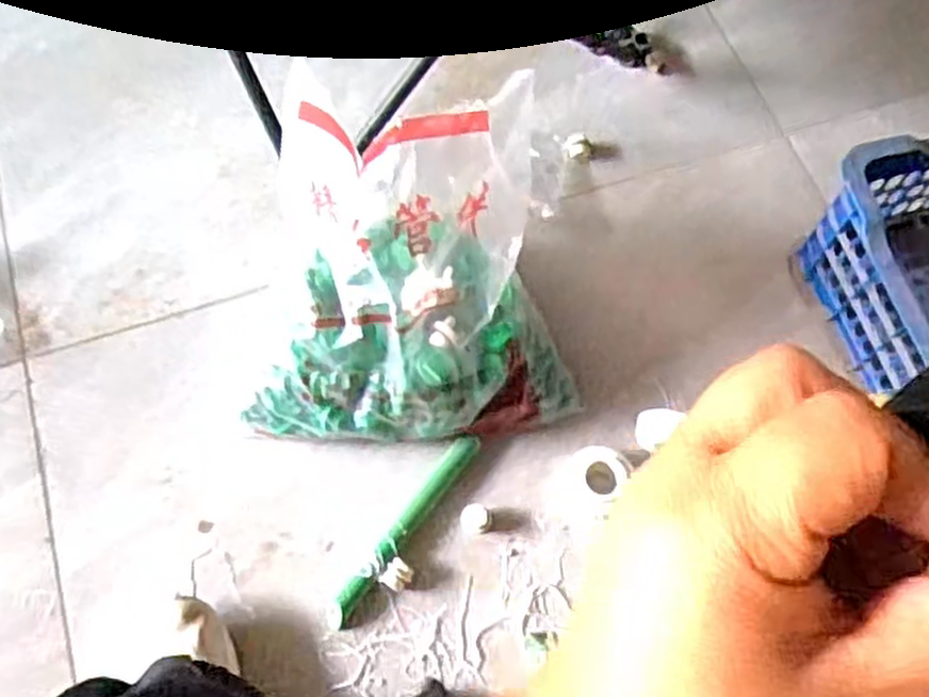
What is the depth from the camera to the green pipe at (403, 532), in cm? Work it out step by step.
Edges: (473, 436), (329, 623)
True size parallel to the image plane ≈ 19.9 cm
Size in pixels = √((473 - 329)² + (623 - 436)²) = 236 px
Focal length ≈ 830 px
Depth = focal length · true size / size in pixels = 830 · 19.9 / 236 = 70.0 cm
